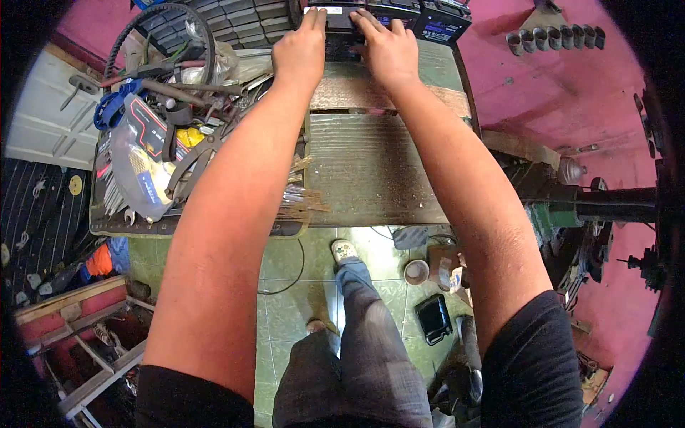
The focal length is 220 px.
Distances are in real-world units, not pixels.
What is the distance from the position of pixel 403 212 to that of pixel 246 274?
29.1 cm

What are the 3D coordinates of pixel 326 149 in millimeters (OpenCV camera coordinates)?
(-18, -114, 372)

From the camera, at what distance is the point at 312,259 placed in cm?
113.7

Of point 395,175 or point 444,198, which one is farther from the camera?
point 395,175

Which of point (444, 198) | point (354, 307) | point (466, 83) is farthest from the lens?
point (354, 307)

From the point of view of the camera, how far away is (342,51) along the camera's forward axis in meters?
0.325

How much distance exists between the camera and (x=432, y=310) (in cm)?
112.4

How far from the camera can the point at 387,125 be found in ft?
1.229

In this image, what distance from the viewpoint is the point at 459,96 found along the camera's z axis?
37.8cm

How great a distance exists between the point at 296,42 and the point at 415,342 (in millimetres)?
1494

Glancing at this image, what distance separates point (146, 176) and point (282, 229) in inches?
11.12

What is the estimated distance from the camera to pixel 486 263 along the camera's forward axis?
0.584 feet

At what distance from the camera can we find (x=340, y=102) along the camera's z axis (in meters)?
0.370

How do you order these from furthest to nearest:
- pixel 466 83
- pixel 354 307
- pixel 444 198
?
1. pixel 354 307
2. pixel 466 83
3. pixel 444 198

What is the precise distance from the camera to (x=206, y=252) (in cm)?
14.2

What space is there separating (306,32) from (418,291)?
49.60 inches

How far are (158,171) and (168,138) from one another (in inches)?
2.83

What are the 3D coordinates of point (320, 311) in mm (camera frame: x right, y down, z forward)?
(-90, 542, 1152)

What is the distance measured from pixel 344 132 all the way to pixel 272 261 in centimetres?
91.8

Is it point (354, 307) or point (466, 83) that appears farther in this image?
point (354, 307)

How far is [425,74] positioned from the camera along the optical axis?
1.216ft

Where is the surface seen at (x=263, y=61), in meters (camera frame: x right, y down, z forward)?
(-0.136, -0.288, 0.322)

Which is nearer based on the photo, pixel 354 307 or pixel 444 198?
pixel 444 198
